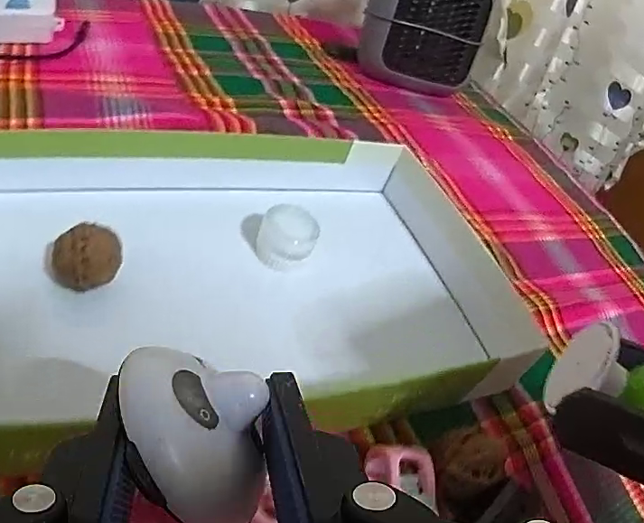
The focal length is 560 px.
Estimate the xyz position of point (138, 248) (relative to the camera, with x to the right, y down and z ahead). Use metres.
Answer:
(-0.081, -0.006, 0.236)

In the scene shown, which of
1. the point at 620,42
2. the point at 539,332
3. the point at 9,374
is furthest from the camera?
the point at 620,42

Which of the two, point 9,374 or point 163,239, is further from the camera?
point 163,239

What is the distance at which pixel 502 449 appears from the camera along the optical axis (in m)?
0.198

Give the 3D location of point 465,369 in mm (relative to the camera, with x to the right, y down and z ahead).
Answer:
(57, 41, 210)

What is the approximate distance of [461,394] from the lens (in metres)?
0.228

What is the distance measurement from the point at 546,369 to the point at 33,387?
9.62 inches

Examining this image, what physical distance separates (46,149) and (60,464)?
18.4 centimetres

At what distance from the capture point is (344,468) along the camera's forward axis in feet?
0.295

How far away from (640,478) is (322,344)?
144mm

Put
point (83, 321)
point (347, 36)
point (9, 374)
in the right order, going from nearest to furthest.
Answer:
point (9, 374)
point (83, 321)
point (347, 36)

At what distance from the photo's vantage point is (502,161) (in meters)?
0.457

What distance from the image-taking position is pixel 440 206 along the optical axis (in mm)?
296

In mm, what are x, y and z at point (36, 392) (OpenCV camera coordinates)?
(-97, 47, 170)

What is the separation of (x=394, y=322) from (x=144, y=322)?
0.116 meters

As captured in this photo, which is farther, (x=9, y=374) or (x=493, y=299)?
(x=493, y=299)

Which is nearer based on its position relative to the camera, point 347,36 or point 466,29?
point 466,29

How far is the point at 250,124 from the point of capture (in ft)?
1.105

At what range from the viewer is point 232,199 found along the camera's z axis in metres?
0.283

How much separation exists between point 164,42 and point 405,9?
20.4cm

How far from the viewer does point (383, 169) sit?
0.324 m

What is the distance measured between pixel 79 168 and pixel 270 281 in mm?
104

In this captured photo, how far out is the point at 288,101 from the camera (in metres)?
0.388
